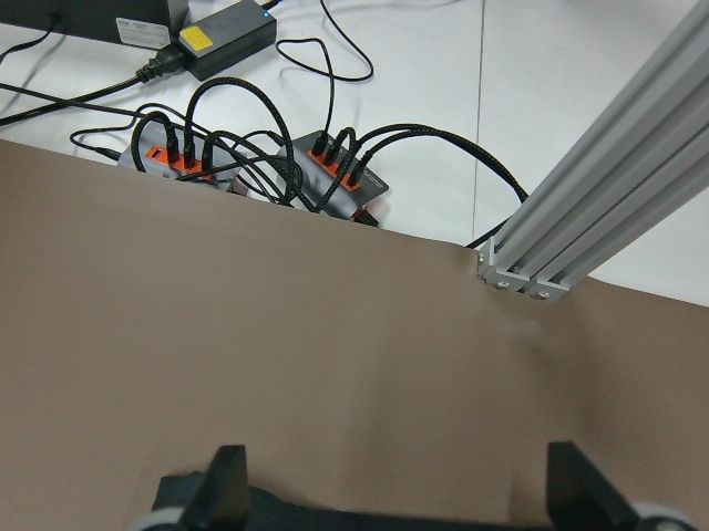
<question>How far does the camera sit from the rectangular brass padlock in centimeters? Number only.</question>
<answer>Rectangular brass padlock not found</answer>
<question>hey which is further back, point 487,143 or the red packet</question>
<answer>Can't see any red packet</answer>
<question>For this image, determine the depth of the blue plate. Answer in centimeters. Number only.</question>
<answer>No blue plate in view</answer>
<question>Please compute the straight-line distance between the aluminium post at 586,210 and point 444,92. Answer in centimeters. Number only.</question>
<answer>31.4</answer>
